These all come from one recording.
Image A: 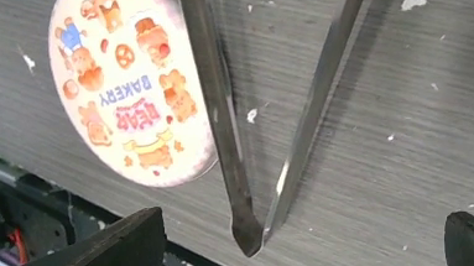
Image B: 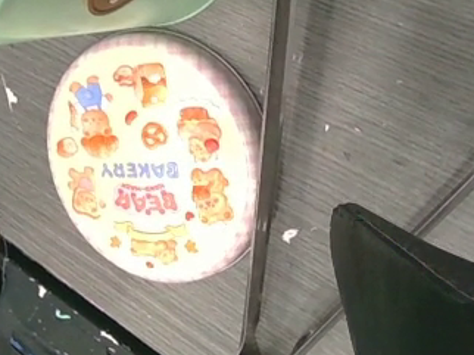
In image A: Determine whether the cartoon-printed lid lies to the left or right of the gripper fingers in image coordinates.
left

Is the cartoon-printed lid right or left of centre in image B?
left

